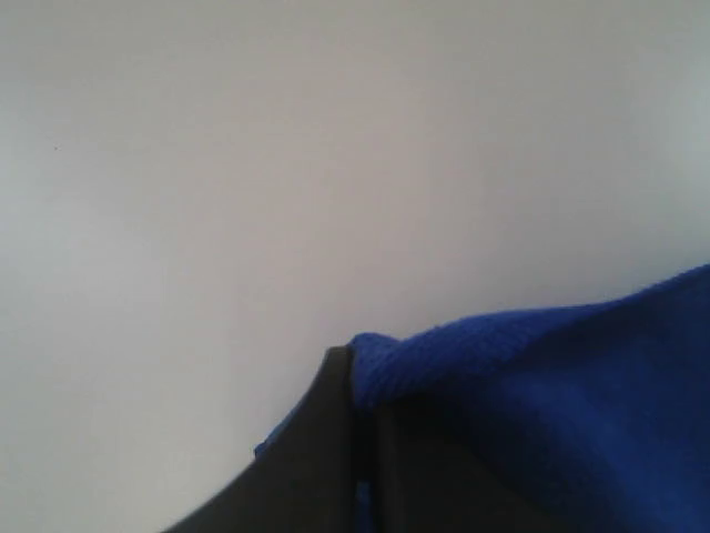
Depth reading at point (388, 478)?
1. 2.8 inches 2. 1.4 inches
1. 2.8 inches
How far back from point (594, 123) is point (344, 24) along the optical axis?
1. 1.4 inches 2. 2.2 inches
1. 1.4 inches
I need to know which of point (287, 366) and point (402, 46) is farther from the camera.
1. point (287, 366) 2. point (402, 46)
2. point (402, 46)
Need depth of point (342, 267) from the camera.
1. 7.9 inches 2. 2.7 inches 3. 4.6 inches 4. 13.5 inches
1. 7.9 inches
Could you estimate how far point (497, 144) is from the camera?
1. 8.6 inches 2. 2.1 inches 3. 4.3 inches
1. 8.6 inches
